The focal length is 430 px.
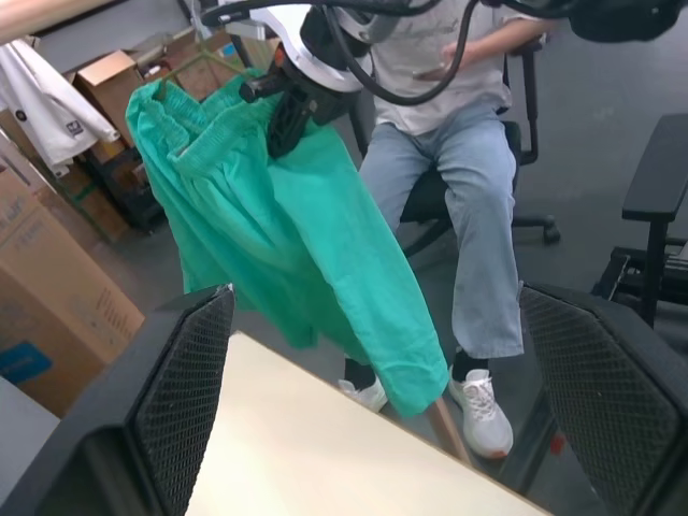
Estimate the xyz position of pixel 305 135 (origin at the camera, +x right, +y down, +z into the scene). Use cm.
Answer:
(-3.1, -10.8, 36.3)

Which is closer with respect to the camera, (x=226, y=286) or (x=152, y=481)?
(x=152, y=481)

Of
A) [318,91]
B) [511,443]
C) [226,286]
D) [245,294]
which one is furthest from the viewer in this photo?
[511,443]

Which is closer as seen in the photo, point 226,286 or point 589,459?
point 589,459

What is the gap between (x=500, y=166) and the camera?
1.056 metres

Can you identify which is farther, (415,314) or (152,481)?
(415,314)

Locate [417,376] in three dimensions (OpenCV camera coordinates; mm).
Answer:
(72, 110, 412)

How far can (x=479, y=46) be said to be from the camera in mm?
1046

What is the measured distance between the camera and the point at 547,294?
0.095m

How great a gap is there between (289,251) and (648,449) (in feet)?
1.163

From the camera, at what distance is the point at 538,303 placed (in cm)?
9.9

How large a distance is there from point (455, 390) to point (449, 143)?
685 mm

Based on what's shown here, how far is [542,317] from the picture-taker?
96mm

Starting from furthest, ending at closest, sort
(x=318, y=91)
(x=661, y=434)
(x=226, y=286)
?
(x=318, y=91), (x=226, y=286), (x=661, y=434)

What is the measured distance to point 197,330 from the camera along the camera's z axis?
80 mm

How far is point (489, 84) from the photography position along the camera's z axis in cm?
115.1

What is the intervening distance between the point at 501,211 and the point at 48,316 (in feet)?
3.963

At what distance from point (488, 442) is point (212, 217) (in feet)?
2.999

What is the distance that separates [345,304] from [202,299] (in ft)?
0.961

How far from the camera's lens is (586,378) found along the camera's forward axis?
0.257 ft

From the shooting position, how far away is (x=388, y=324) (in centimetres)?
39.7

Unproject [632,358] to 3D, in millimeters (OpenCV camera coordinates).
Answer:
(46, 15, 67)

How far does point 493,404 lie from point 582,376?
1124 mm
